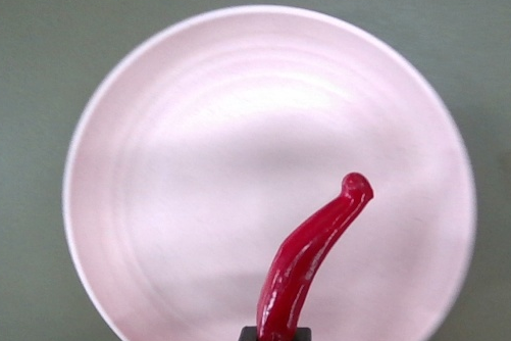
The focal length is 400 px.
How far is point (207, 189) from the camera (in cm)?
20.8
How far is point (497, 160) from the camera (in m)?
0.205
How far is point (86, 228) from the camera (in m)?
0.196
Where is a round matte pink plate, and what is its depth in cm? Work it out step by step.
Pixel: (230, 126)
Edge pixels: (64, 189), (474, 201)
Size in pixels = sqrt((474 - 64)**2 + (201 - 189)**2) = 410 px
Physical size ~ 19.5 cm
Depth = focal length * physical size / size in pixels = 400 * 19.5 / 410 = 19.0 cm
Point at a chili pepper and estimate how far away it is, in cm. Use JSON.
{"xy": [304, 248], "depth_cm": 13.9}
